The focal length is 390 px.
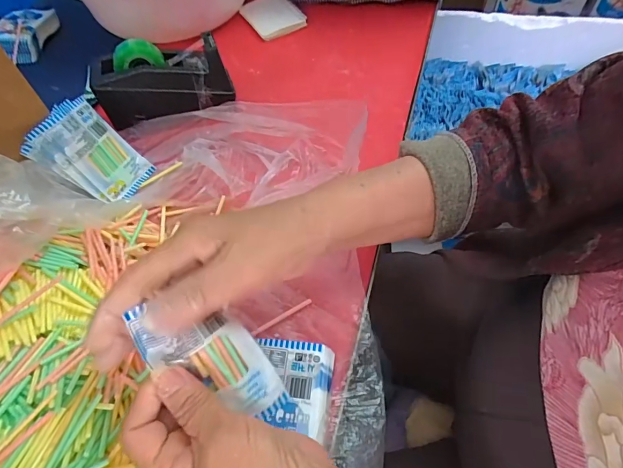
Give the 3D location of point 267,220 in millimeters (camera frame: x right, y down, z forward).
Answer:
(-25, -8, 218)

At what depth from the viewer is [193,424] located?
0.691 ft

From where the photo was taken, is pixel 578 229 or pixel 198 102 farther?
pixel 198 102

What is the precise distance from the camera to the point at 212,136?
45.6cm

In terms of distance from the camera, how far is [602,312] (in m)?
0.22

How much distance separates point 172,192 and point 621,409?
41.8 centimetres

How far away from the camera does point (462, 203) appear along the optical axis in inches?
11.54

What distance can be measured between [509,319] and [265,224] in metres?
0.30

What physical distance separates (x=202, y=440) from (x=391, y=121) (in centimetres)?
40.0

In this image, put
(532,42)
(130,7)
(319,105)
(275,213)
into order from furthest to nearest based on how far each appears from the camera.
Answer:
(532,42) > (130,7) > (319,105) > (275,213)

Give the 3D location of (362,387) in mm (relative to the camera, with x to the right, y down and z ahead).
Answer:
(38, 113, 291)

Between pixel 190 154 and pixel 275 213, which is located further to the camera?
pixel 190 154

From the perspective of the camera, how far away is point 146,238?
0.38m

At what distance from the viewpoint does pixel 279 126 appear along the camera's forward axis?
0.43 meters

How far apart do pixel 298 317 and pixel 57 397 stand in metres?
0.18

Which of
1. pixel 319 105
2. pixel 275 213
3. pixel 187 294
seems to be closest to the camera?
pixel 187 294

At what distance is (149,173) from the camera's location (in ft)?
1.47

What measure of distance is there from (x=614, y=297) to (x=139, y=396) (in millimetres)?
273

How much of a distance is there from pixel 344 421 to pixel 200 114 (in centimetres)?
35.2

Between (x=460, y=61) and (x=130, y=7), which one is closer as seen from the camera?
(x=130, y=7)

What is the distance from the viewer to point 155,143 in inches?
18.31

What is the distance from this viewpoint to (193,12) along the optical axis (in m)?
0.59

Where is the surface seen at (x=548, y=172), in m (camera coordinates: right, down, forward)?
(0.173, -0.045, 0.282)
